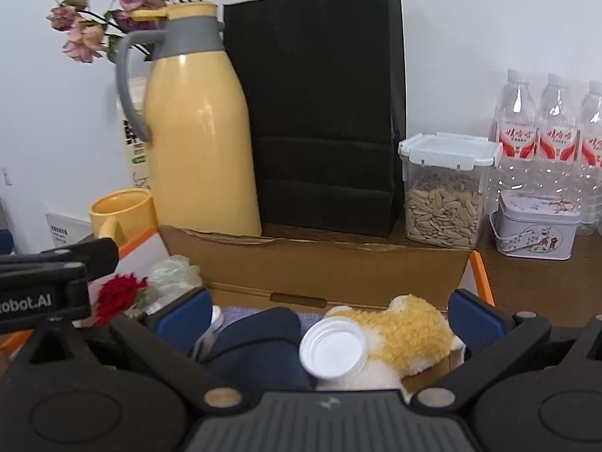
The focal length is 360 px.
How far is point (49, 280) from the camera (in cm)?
10.3
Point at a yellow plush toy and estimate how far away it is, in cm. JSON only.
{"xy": [408, 336], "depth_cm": 23.0}
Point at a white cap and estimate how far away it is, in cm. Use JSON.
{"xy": [331, 349], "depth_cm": 20.3}
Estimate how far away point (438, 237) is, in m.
0.443
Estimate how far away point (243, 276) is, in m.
0.361
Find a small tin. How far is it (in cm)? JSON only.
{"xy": [532, 226], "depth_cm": 39.3}
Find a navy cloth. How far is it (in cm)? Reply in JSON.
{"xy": [253, 354], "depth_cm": 20.3}
